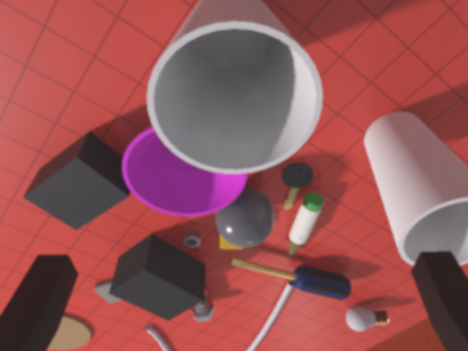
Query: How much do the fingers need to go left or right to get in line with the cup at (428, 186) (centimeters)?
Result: Measured sideways from the fingers, the position of the cup at (428, 186) is 11.0 cm to the right.
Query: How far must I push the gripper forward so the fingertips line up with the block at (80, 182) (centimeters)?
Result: The fingertips would draw level with the block at (80, 182) after a forward move of 13.9 cm.
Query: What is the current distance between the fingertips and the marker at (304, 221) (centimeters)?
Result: Distance from the fingertips to the marker at (304, 221): 24.4 cm.
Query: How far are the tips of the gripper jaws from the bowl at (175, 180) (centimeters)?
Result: The gap from the gripper tips to the bowl at (175, 180) is around 21.7 cm.
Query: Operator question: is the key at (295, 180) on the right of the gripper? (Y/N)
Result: Y.
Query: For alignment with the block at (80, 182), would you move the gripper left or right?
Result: With the gripper as reference, the block at (80, 182) sits to the left.
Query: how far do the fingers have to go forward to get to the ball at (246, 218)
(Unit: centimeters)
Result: The axial distance from the jaws to the ball at (246, 218) is 13.2 cm.
